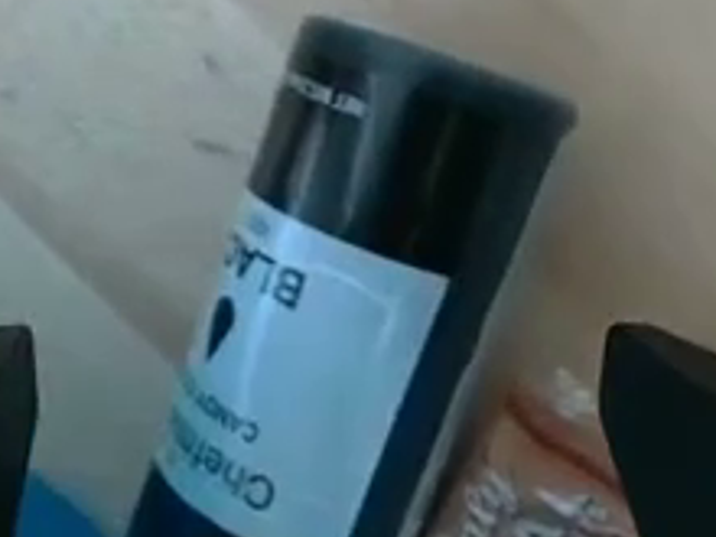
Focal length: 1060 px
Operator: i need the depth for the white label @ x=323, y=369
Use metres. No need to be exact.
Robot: The depth is 0.12 metres.
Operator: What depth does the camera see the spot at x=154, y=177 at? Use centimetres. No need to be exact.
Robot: I'd say 16 centimetres.
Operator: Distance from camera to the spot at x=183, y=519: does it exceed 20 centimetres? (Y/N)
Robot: N
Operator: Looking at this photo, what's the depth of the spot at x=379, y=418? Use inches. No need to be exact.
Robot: Estimated at 5 inches.
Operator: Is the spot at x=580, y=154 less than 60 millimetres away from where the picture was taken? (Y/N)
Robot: N
